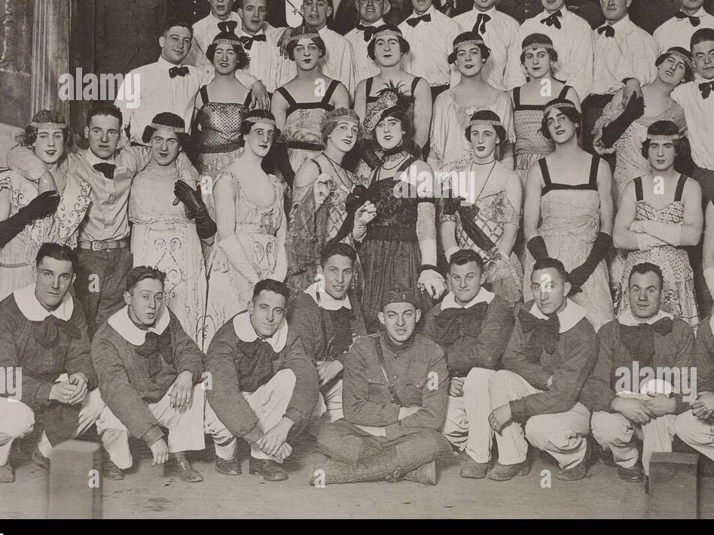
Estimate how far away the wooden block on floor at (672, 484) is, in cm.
825.0
